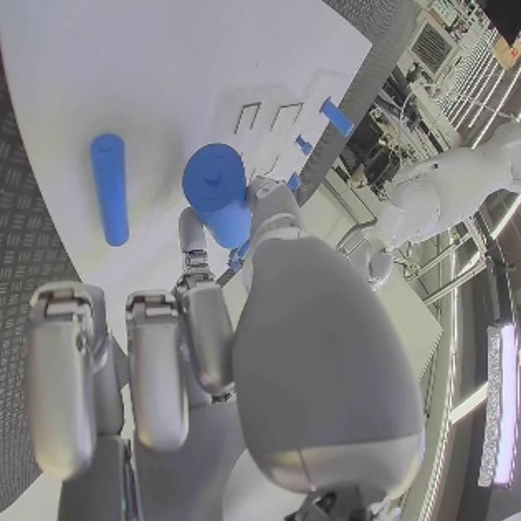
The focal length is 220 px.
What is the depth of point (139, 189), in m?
0.120
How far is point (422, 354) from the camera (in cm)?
102.1
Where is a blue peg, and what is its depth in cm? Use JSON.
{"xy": [108, 184], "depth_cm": 8.2}
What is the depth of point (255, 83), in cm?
13.4
